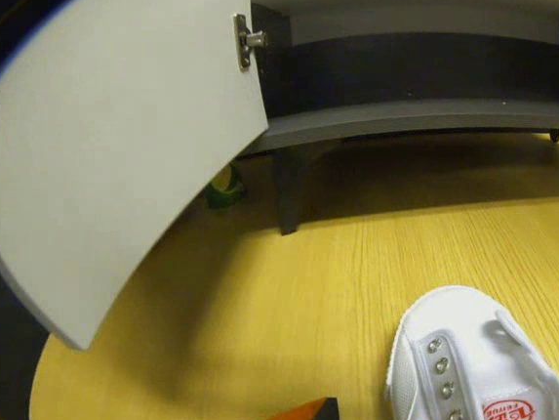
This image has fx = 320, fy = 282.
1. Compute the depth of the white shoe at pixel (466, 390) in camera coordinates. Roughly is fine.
approx. 0.09 m
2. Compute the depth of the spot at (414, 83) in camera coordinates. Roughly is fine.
approx. 0.44 m
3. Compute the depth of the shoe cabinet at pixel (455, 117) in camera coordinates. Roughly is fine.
approx. 0.22 m
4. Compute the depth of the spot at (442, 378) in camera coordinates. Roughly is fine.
approx. 0.10 m
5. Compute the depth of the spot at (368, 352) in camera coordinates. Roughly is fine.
approx. 0.18 m
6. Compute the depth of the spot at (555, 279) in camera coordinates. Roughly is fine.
approx. 0.17 m
